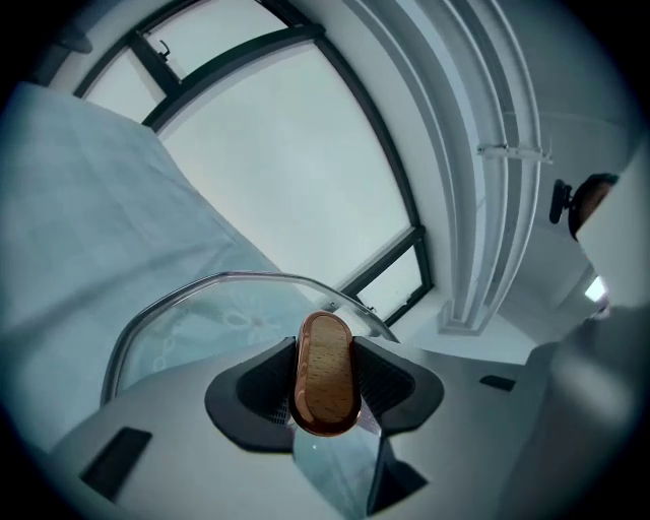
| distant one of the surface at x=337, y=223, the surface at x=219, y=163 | The surface at x=337, y=223 |
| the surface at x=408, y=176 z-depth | 972 millimeters |
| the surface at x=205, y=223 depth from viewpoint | 345 millimeters |
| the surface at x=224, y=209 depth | 767 millimeters |
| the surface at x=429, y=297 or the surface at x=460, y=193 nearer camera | The surface at x=460, y=193 |
